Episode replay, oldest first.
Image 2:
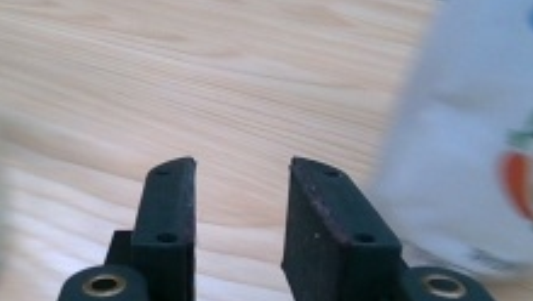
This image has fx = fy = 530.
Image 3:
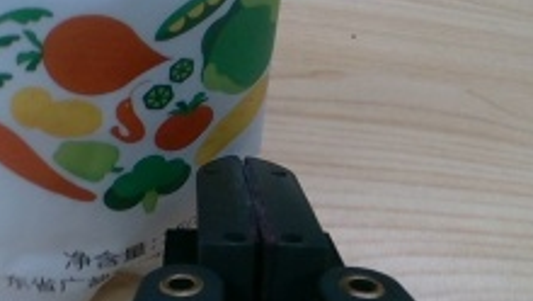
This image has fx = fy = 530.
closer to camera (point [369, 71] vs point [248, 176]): point [248, 176]
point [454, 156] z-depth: 17.3 cm
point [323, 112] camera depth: 17.9 cm
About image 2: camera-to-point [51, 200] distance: 19.2 cm
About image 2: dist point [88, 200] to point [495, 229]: 13.7 cm
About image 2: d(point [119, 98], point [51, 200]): 6.9 cm
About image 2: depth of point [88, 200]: 19.4 cm
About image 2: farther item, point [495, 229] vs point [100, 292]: point [495, 229]
